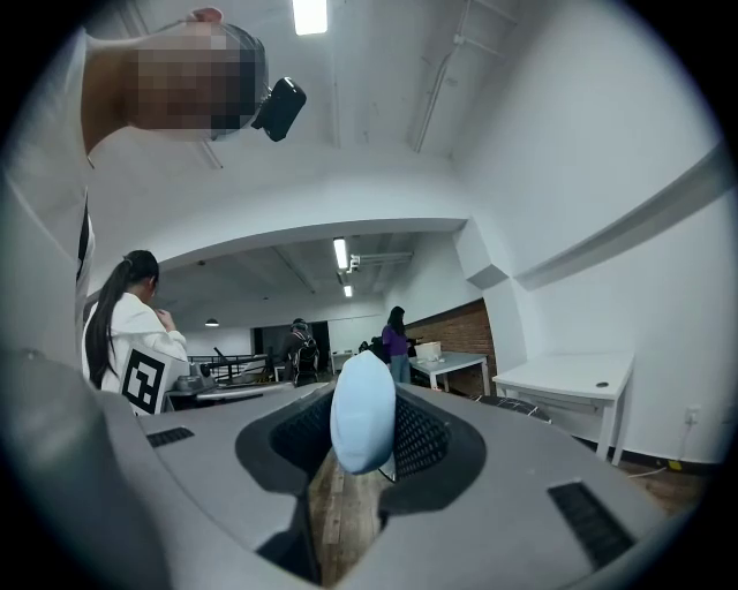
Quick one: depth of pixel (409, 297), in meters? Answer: I'd say 4.100 meters.
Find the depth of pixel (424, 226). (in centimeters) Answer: The camera is 155.5 centimeters from pixel (424, 226).
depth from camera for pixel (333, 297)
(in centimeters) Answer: It's about 608.2 centimeters away.
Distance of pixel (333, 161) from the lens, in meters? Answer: Somewhere near 1.528 meters.
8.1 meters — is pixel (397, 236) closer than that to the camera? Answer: Yes
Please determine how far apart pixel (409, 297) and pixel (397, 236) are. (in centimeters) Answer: Around 148.9 centimeters, point to point.
